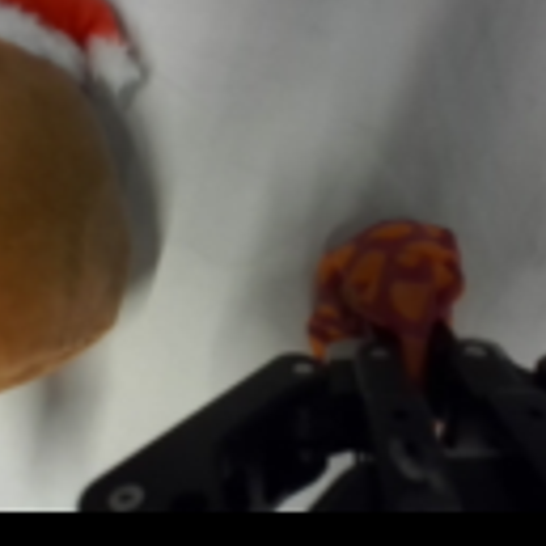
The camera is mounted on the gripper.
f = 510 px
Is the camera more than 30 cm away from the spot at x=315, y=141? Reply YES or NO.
NO
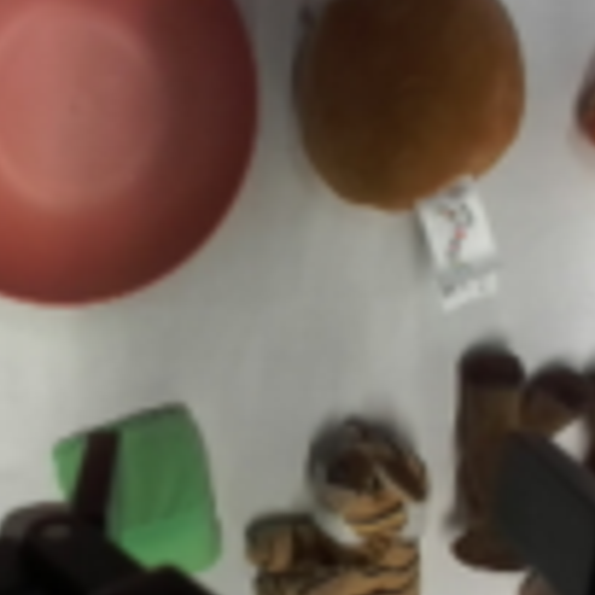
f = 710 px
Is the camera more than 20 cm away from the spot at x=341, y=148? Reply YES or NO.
YES
